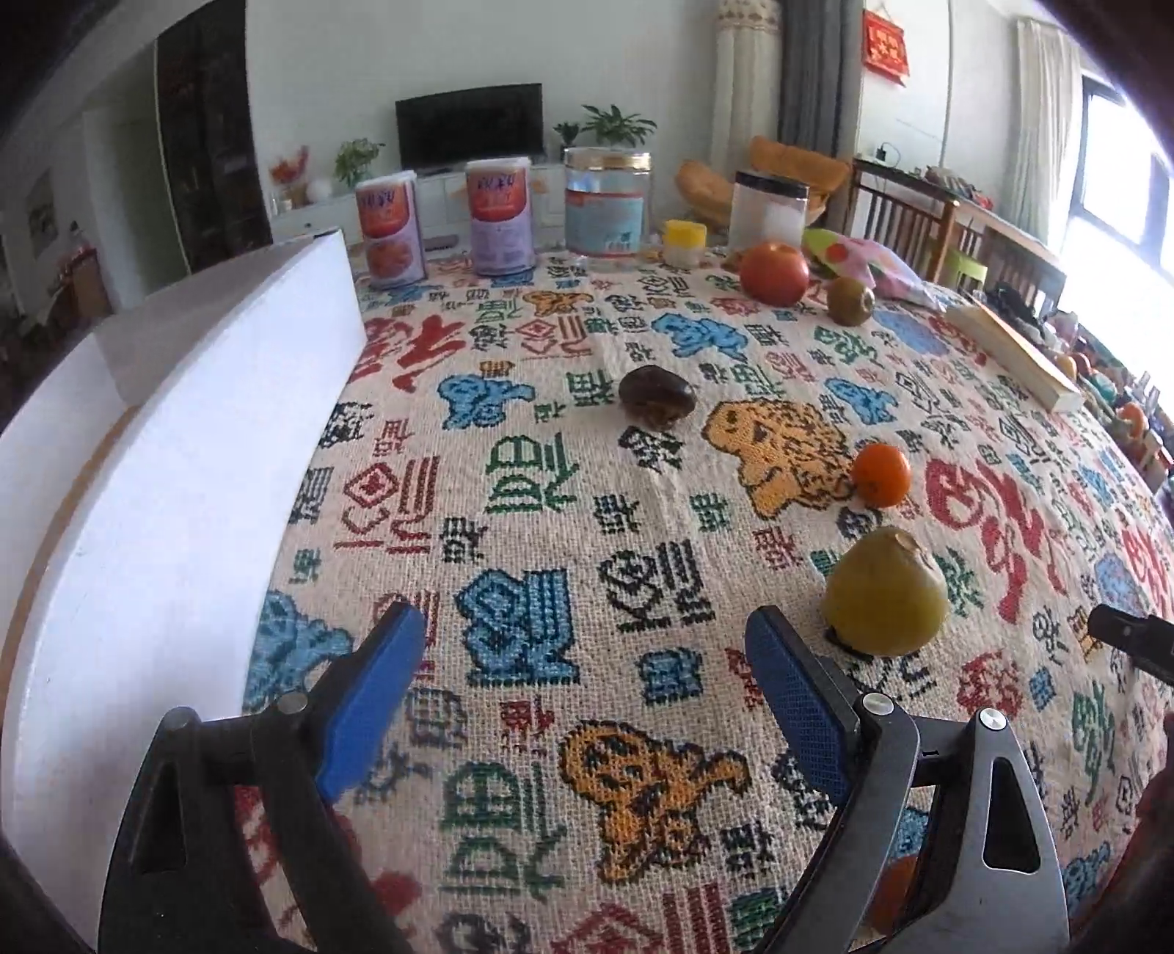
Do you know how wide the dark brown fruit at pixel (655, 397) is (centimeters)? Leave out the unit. 4
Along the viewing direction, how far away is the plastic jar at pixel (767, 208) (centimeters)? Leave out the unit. 38
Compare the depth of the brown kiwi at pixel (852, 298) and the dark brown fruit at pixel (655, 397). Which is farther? brown kiwi
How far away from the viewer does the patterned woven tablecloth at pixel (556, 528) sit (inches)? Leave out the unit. 8
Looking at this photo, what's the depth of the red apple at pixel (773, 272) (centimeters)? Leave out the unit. 36
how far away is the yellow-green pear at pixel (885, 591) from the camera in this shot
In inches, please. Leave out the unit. 5
